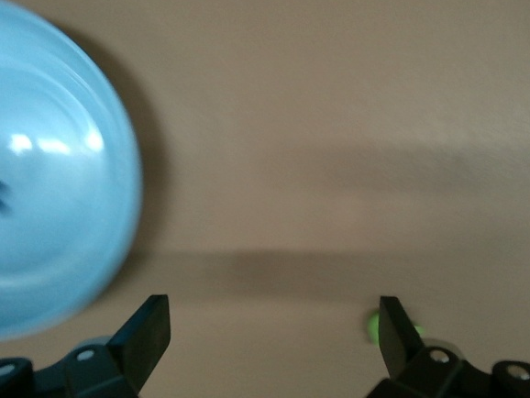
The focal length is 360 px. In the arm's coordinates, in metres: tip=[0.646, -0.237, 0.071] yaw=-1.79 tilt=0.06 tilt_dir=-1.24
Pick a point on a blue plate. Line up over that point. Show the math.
Blue plate: at (55, 187)
Spot straight below the gripper: (275, 267)
Error right in the image ≈ -0.140 m
Error up in the image ≈ 0.057 m
Image right, in the arm's axes = (cos(yaw), sin(yaw)) = (cos(-1.79), sin(-1.79)) = (-0.217, -0.976)
Image up, in the arm's axes = (-sin(yaw), cos(yaw)) = (0.976, -0.217)
Move = error right · image right + error up · image up = -0.140 · (-0.217, -0.976) + 0.057 · (0.976, -0.217) = (0.086, 0.124) m
Goal = tip + move = (0.646, -0.237) + (0.086, 0.124) = (0.732, -0.113) m
Length of the move = √(0.086² + 0.124²) = 0.151 m
Already lined up (within 0.02 m)? 0.151 ≥ 0.02, so no
